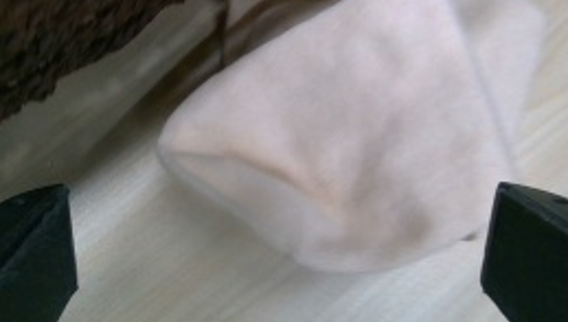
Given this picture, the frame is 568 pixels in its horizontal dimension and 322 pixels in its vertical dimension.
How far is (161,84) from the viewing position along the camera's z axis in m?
0.157

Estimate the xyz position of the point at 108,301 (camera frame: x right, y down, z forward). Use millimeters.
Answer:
(-58, 46, 150)

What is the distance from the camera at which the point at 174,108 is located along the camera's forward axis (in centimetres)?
15.8

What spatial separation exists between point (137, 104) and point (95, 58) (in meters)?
0.019

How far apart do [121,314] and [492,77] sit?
0.161 metres

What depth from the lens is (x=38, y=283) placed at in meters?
0.077

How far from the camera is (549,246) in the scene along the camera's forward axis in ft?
0.274

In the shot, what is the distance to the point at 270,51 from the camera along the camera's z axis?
0.464 ft

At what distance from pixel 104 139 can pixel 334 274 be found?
94 millimetres

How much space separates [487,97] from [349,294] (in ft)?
0.267

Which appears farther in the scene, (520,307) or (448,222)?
(448,222)

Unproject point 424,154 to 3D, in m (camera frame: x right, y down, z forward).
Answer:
(0.041, -0.002, 0.145)

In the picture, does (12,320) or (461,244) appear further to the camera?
(461,244)

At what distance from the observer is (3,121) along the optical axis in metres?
0.140

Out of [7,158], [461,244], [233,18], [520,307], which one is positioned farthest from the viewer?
[461,244]

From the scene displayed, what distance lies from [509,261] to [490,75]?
11.4cm

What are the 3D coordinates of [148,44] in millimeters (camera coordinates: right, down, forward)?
(-46, -39, 156)

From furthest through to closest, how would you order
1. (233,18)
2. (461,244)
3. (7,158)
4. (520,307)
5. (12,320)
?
(461,244) → (233,18) → (7,158) → (520,307) → (12,320)

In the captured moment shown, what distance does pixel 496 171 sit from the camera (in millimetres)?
148

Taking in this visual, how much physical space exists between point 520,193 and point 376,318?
10.0cm

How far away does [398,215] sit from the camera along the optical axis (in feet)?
0.474

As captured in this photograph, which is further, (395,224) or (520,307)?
(395,224)

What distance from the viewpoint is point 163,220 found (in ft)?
0.512
